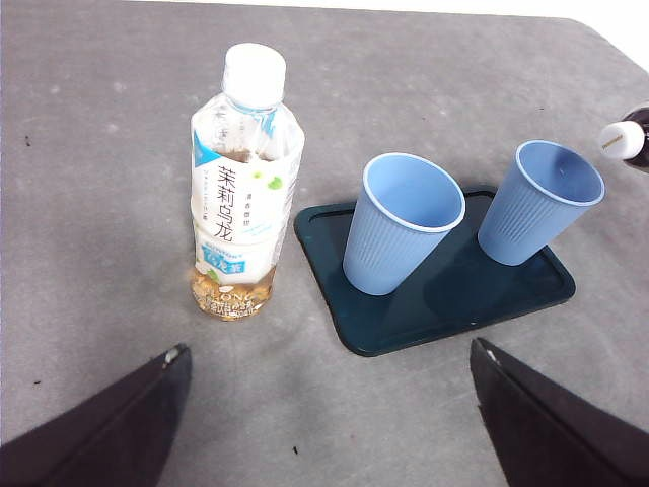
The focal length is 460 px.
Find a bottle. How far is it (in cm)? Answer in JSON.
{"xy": [246, 136], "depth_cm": 24.0}
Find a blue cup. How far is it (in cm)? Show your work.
Location: (411, 203)
Endpoints: (390, 292), (422, 158)
Size in pixels = sqrt((422 - 390)**2 + (292 - 158)**2) = 138 px
Physical size ~ 11.8 cm
Depth = focal length * physical size / size in pixels = 460 * 11.8 / 138 = 39.3 cm
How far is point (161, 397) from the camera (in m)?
0.104
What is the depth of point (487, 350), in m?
0.111
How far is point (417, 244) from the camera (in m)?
0.341
